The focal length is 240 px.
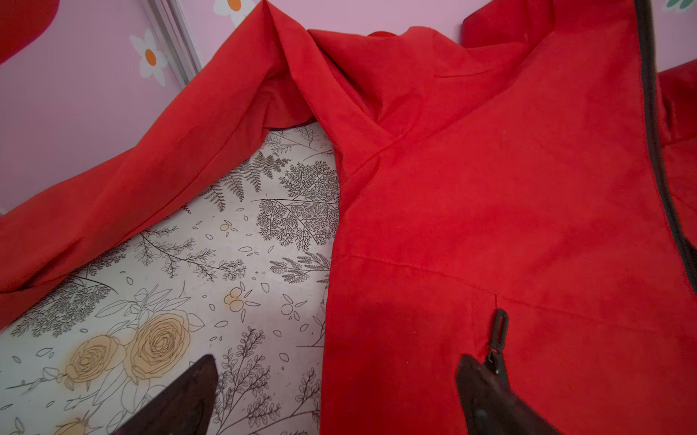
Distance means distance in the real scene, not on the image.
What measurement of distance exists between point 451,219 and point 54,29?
1.290ft

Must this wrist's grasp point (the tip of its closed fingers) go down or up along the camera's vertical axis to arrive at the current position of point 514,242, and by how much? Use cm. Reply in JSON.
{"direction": "up", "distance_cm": 3.7}

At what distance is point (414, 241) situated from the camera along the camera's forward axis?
0.545 ft

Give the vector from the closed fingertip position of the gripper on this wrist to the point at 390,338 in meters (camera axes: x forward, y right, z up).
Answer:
(0.047, 0.028, -0.013)

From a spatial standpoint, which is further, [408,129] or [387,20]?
[387,20]

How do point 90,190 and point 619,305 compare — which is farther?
point 90,190

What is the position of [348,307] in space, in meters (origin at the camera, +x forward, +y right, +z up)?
(0.148, 0.004, -0.048)

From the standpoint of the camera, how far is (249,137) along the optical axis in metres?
0.238

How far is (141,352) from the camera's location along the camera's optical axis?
0.156 m

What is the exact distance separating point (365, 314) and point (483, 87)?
0.730ft

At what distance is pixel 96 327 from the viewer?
0.542 feet

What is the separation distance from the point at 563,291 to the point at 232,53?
11.28 inches

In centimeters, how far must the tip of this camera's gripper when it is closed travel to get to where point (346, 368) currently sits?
4.7

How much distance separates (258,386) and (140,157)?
15.9 centimetres

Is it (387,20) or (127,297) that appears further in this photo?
(387,20)

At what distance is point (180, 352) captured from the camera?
155 mm

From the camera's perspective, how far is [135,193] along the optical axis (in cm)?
16.6

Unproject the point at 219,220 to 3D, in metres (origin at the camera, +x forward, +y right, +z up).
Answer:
(0.215, -0.109, 0.001)

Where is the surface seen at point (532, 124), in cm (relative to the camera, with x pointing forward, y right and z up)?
(20.2, 15.7, 7.6)

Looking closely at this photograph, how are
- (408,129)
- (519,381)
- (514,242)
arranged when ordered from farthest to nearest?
1. (408,129)
2. (514,242)
3. (519,381)

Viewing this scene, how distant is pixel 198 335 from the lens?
0.161m

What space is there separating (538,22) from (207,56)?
1.231 ft

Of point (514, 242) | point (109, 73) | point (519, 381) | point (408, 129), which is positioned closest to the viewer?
point (519, 381)

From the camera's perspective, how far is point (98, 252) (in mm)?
170

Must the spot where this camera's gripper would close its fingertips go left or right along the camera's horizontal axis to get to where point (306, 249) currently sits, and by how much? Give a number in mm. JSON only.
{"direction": "left", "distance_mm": 29}

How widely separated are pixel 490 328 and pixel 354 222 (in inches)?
4.16

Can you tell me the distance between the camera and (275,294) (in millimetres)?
175
